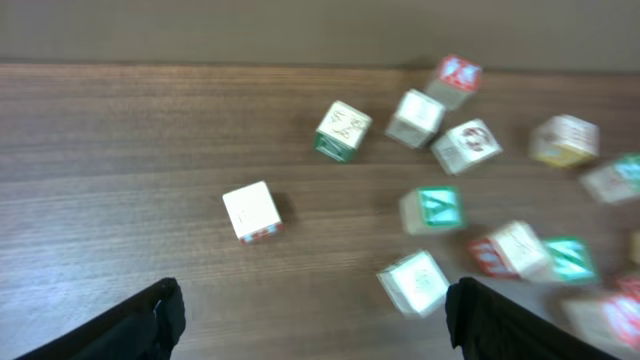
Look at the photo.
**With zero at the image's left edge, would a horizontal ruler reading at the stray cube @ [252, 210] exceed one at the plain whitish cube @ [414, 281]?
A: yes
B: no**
B

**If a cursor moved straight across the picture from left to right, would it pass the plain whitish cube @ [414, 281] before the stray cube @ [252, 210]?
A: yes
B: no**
B

